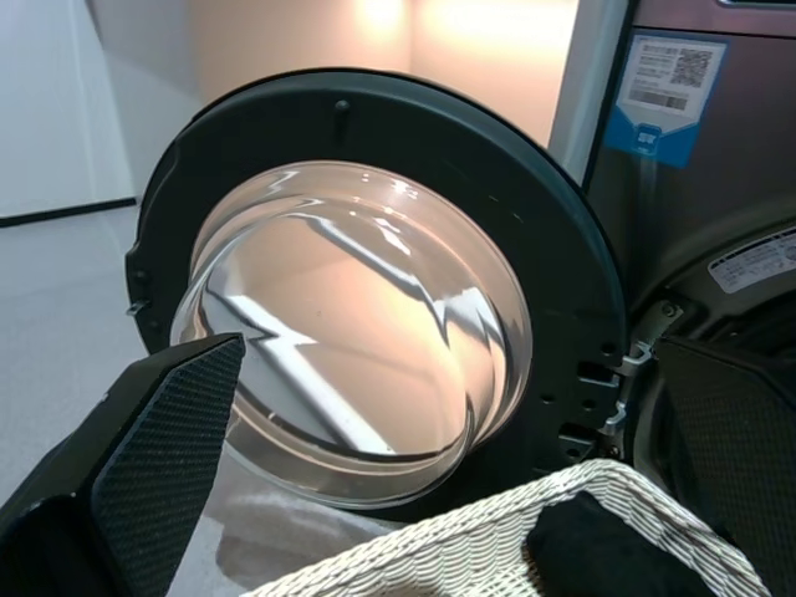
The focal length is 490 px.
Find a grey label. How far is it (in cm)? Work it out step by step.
Location: (758, 259)
Edge pixels: (749, 243), (763, 279)
Size in pixels = √((763 - 749)² + (279 - 243)²) = 39 px
True size ≈ 2.5 cm
Depth = focal length · true size / size in pixels = 490 · 2.5 / 39 = 31.4 cm
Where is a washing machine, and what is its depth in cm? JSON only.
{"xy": [697, 249], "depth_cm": 32.4}
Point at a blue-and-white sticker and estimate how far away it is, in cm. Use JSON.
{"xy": [673, 81], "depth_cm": 29.6}
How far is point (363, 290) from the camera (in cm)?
32.8
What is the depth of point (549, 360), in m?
0.36
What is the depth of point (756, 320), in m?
0.32
